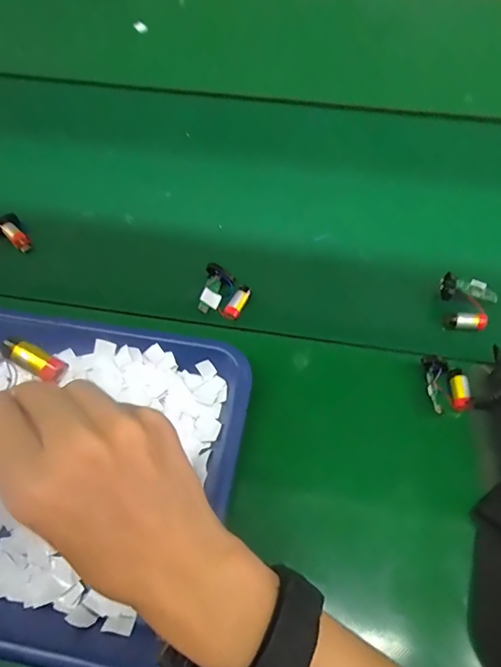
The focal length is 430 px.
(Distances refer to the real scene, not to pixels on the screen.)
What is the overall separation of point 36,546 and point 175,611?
19.6 cm

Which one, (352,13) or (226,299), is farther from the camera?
(352,13)

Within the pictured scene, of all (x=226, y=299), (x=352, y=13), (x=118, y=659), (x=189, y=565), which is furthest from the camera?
(x=352, y=13)

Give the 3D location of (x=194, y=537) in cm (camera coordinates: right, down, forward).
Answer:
(-2.5, 9.0, 18.9)

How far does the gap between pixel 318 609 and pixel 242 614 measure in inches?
1.46

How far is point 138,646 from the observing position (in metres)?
0.285

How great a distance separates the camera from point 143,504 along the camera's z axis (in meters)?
0.176

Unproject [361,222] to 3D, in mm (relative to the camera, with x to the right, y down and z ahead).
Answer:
(220, -220, 856)

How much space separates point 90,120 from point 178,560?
0.738 meters

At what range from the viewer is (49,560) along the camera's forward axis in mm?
322

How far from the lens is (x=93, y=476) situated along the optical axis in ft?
0.552

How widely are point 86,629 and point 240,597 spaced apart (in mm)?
166

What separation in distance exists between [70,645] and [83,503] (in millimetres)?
188

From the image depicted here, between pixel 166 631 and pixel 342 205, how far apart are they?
0.790m

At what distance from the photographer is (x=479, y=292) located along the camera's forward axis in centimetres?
44.6

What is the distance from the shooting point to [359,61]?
4.359 ft

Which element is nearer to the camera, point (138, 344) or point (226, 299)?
point (138, 344)

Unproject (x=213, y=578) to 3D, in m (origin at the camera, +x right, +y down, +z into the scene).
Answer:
(-0.016, 0.110, 0.193)

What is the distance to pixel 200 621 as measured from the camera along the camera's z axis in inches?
7.51

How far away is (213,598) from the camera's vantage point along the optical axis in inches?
7.57

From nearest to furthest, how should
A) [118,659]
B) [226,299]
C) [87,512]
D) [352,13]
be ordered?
[87,512], [118,659], [226,299], [352,13]

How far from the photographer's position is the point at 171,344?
398 mm

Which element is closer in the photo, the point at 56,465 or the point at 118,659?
the point at 56,465
